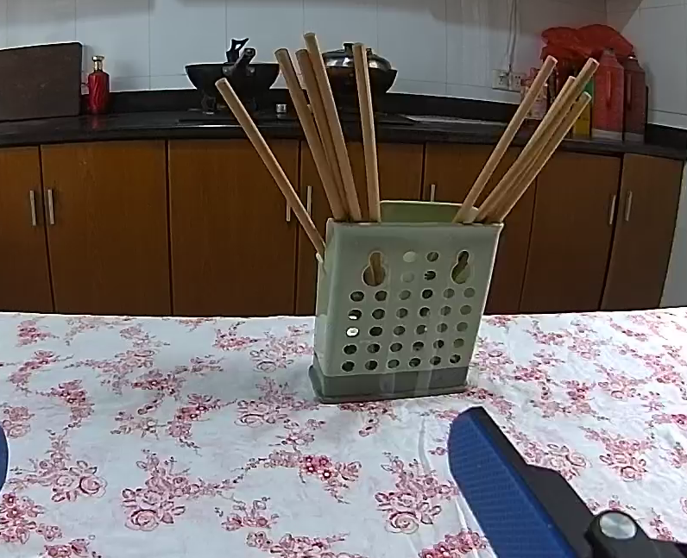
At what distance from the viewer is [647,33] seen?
6.155 feet

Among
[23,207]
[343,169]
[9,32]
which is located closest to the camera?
[343,169]

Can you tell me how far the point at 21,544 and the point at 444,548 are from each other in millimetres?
231

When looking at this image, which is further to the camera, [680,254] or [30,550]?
[680,254]

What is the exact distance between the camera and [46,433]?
0.315 meters

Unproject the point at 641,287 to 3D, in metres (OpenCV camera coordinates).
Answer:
(1.226, 0.042, 1.922)

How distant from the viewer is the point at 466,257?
0.390 metres

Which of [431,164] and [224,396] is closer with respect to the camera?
[224,396]

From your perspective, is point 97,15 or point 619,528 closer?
point 619,528

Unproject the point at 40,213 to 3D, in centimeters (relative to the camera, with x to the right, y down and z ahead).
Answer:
(-88.5, -19.4, 137.6)

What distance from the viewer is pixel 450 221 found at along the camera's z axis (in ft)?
1.362

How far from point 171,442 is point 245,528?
0.306 feet

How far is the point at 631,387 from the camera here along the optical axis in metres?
0.449

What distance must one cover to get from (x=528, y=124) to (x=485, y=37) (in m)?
0.404

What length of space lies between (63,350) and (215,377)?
0.145m

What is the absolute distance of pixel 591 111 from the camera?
1.948m

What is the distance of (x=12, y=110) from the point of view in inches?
65.67

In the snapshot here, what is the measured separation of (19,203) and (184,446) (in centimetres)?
136.7

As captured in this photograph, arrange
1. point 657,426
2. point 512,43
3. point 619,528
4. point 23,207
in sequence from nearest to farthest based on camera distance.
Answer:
point 619,528
point 657,426
point 23,207
point 512,43

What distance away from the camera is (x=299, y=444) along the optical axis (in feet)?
1.148

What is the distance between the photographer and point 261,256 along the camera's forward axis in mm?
1568

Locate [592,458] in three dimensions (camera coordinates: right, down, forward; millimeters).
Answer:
(189, 129, 348)

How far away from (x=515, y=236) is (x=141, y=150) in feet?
3.968
